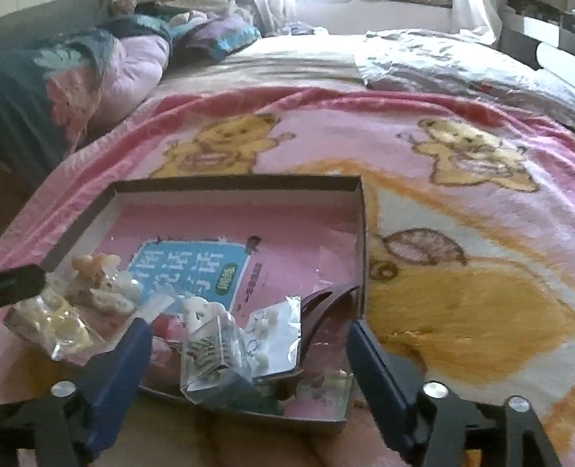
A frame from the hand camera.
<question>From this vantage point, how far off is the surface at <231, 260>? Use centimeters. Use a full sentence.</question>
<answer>Relative to the camera, the surface at <231, 260> sits at a depth of 27.7 centimeters.</answer>
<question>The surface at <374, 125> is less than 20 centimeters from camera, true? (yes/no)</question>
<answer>no</answer>
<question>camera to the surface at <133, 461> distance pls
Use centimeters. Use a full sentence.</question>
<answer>The distance from the camera to the surface at <133, 461> is 14.9 centimeters.</answer>
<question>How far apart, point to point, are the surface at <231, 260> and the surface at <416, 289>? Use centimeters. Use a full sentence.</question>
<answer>The real-world distance between the surface at <231, 260> and the surface at <416, 289> is approximately 16.0 centimeters.</answer>
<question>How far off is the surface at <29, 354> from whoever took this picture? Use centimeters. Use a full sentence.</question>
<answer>The depth of the surface at <29, 354> is 21.0 centimeters.</answer>
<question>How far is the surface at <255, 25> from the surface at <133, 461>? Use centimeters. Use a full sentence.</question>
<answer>The actual distance between the surface at <255, 25> and the surface at <133, 461> is close to 256.0 centimeters.</answer>
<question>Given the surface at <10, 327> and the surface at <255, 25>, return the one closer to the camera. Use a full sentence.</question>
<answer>Between the surface at <10, 327> and the surface at <255, 25>, the one that comes first in depth is the surface at <10, 327>.</answer>
